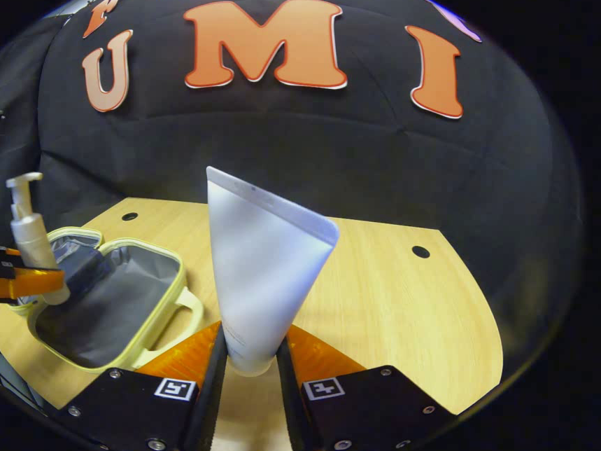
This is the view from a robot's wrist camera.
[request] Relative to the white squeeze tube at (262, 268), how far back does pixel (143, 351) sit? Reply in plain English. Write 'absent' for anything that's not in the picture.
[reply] by 0.107 metres
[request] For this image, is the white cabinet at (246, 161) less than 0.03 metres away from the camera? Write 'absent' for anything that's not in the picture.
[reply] absent
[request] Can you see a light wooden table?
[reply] Yes
